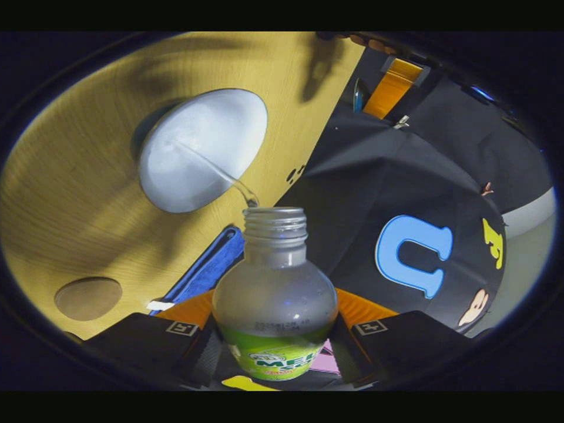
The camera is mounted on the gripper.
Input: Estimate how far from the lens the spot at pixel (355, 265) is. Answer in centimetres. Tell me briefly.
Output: I'd estimate 48.6 centimetres.
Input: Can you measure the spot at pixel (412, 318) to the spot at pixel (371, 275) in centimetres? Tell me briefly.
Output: It comes to 46.1 centimetres.
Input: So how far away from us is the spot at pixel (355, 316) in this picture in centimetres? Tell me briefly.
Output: 8.5 centimetres.
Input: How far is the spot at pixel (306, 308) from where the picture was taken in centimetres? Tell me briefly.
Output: Its depth is about 7.8 centimetres.
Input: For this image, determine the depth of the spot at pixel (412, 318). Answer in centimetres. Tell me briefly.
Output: I'd say 6.7 centimetres.
